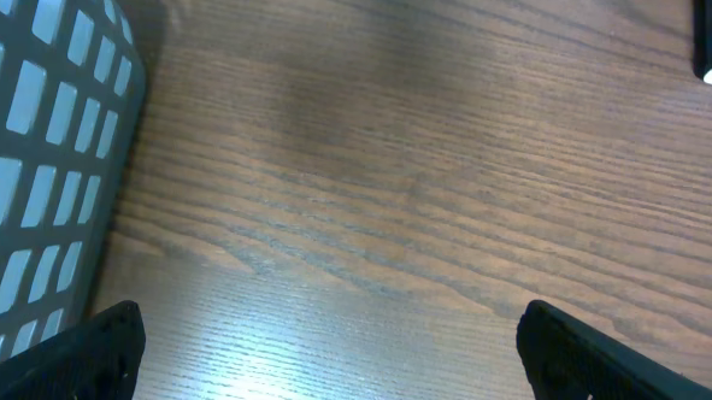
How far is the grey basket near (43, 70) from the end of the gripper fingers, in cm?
14.4 cm
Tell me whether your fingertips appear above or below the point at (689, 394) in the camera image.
above
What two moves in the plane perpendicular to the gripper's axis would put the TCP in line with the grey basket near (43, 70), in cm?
left 10.9 cm; up 4.6 cm
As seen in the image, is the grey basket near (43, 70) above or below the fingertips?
above
